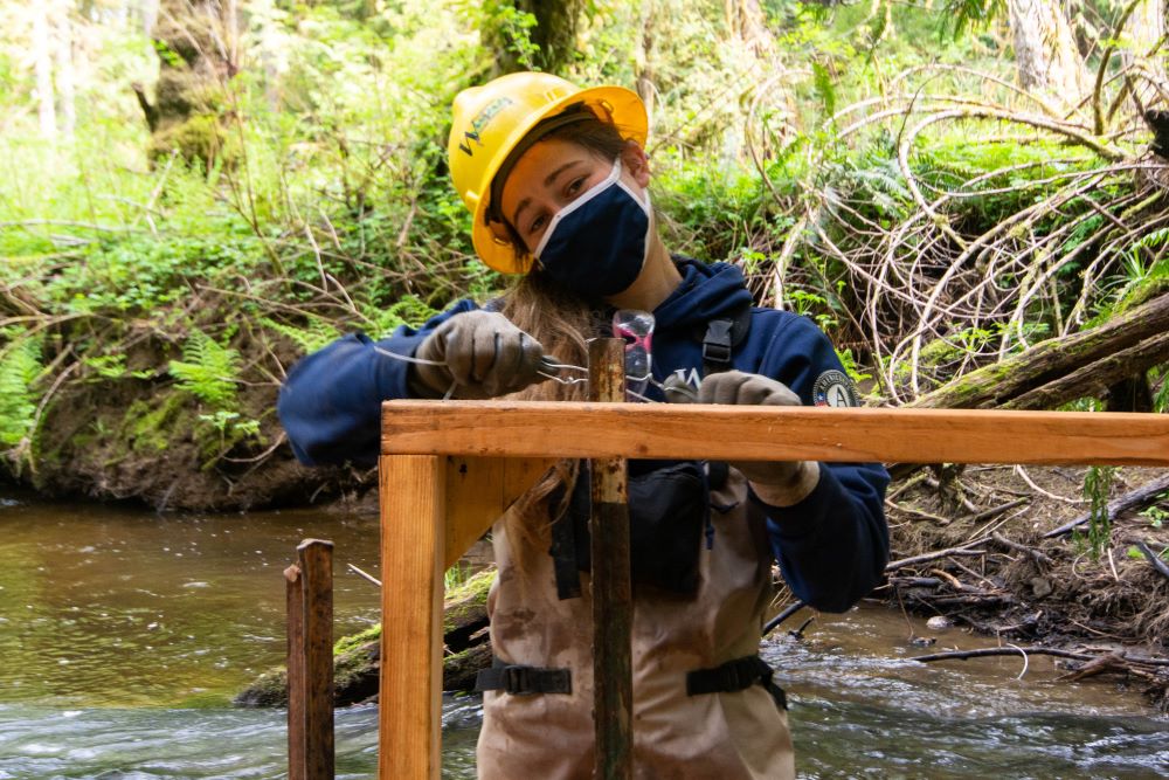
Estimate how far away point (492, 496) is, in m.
1.449
